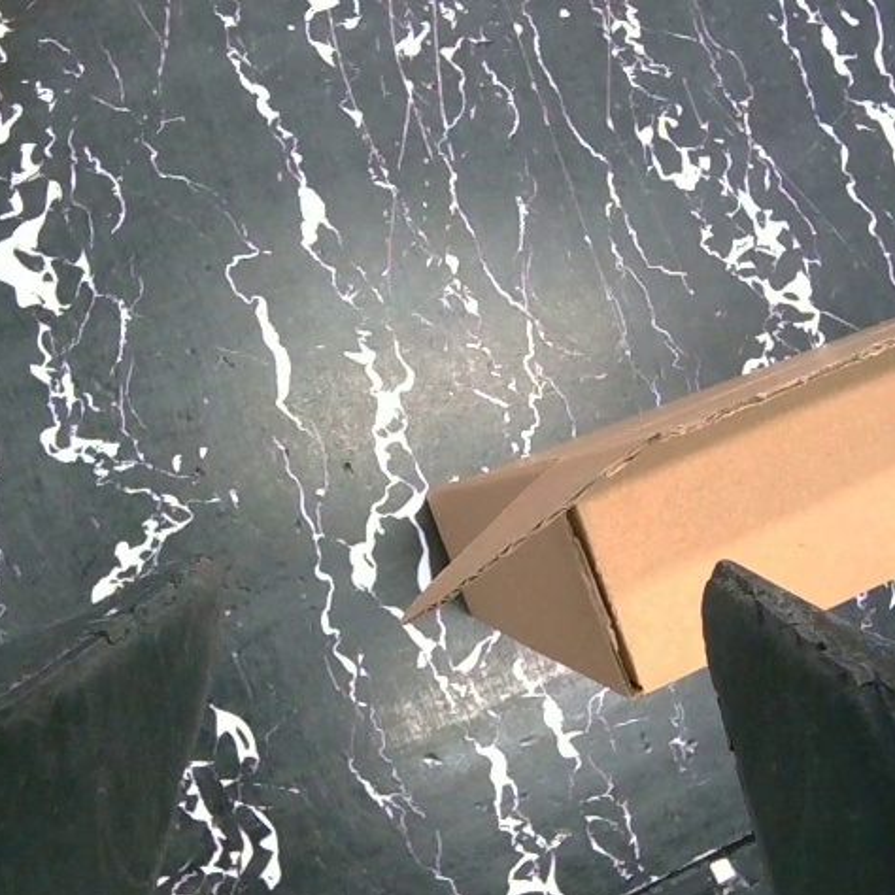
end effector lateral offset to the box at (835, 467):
3.8 in to the right
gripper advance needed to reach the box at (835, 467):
2.1 in
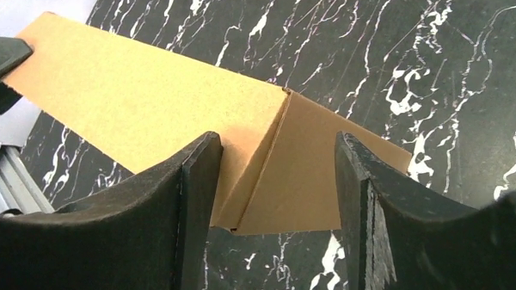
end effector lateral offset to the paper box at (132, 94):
3.0 in to the left
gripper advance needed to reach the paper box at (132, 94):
1.7 in
